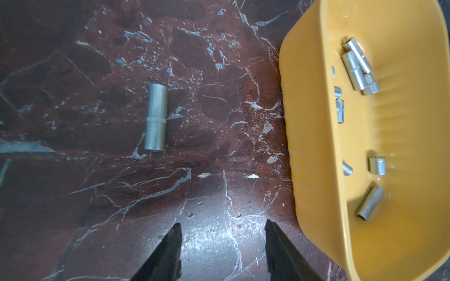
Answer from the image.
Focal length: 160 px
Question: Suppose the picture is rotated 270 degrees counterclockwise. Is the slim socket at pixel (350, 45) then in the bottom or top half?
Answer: bottom

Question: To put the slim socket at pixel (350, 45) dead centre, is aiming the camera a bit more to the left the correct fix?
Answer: no

